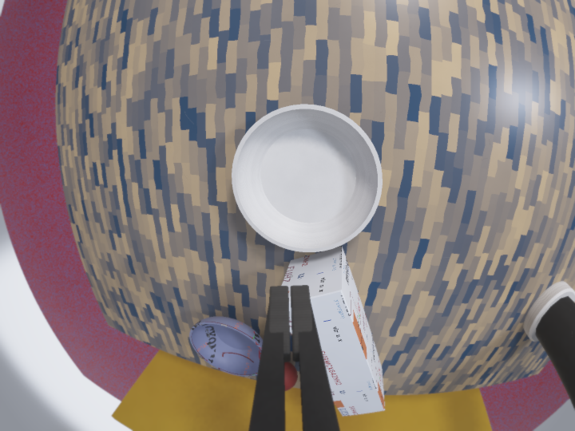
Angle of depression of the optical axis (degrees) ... 67
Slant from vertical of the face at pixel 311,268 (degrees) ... 0
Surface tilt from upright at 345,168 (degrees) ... 90
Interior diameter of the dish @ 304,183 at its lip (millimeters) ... 105
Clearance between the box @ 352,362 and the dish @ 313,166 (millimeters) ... 11
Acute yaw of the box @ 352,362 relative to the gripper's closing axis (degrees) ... 69
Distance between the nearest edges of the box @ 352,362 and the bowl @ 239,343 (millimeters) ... 59
